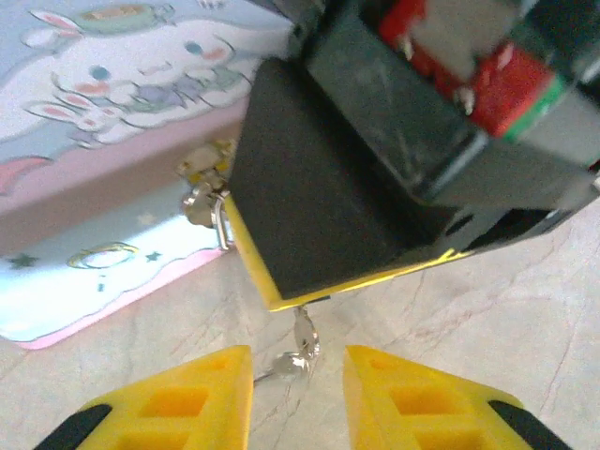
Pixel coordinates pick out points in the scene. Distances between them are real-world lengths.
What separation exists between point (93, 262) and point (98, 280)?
10 mm

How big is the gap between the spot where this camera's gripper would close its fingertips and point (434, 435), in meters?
0.041

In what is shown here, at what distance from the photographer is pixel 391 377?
0.073m

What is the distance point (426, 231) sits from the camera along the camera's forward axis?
6.3 cm

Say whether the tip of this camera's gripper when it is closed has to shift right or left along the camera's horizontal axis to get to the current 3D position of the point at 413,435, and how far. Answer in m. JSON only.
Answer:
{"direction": "right", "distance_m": 0.017}

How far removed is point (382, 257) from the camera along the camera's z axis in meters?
0.062

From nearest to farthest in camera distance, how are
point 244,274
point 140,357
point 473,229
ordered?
point 473,229 → point 140,357 → point 244,274

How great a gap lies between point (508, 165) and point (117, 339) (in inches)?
5.91

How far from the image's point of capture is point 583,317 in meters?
0.168

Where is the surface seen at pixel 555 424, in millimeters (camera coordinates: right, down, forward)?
(100, 76, 140)

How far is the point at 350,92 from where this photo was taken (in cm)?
4.6

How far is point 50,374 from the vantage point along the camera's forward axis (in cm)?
13.6

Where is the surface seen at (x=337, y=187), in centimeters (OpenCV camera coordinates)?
(0.8, -0.7, 6.9)

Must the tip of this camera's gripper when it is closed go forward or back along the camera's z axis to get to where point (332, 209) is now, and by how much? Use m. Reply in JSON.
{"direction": "back", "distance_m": 0.023}

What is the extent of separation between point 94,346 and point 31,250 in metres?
0.049

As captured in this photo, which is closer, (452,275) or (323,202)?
(323,202)

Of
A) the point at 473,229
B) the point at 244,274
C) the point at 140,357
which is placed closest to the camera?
the point at 473,229

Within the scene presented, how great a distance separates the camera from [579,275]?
0.182 metres

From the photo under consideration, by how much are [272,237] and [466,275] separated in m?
0.128

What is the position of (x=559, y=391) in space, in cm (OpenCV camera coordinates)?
(10.7, 6.7, 14.8)

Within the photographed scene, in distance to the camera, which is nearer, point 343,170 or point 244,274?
point 343,170

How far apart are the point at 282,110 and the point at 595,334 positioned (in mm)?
178

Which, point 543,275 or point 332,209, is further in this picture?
point 543,275

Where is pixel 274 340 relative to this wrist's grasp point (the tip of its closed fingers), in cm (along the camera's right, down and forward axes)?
(-0.9, 1.2, 5.8)

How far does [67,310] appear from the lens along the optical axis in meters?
0.136

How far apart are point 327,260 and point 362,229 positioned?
0.036 feet

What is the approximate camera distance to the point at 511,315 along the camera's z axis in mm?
166
